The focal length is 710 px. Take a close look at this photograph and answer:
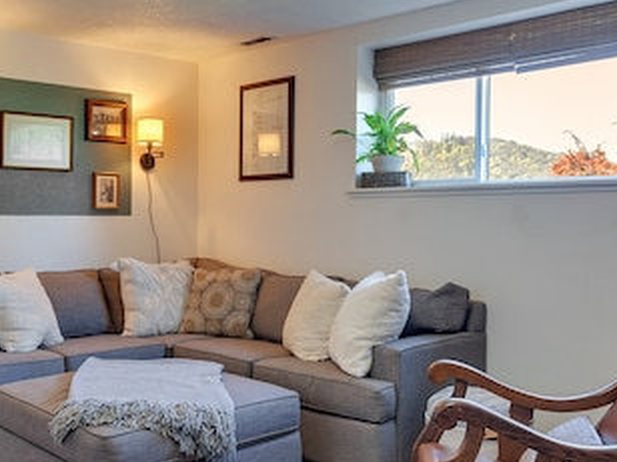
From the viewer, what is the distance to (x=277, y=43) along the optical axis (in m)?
4.62

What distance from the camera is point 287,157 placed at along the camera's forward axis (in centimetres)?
460

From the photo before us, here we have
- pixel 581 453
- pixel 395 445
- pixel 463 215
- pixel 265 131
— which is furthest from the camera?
pixel 265 131

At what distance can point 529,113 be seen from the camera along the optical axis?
12.5 ft

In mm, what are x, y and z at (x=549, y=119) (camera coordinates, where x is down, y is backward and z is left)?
(-560, -3748, -1188)

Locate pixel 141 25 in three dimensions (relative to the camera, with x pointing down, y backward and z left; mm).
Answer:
(-1208, -4102, 988)

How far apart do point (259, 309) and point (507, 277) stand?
1383 millimetres

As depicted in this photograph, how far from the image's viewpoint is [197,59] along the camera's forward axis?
16.7ft

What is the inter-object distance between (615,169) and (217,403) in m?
2.19

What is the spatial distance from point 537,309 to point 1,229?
3.01 m

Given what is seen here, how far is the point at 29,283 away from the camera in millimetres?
3740

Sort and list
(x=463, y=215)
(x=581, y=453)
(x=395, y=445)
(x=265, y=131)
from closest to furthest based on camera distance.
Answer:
(x=581, y=453) < (x=395, y=445) < (x=463, y=215) < (x=265, y=131)

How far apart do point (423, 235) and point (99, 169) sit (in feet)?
7.02

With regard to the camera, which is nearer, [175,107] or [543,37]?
[543,37]

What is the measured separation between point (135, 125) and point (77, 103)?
42 cm

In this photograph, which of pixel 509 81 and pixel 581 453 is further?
pixel 509 81

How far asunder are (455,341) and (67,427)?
1924 mm

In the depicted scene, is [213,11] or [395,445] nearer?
[395,445]

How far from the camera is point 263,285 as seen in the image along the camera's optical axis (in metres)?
4.28

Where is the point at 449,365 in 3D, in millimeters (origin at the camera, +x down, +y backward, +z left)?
(451, -2459, -463)

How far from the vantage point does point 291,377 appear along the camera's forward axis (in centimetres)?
335

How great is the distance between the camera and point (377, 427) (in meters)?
3.08

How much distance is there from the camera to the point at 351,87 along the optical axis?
14.0 ft
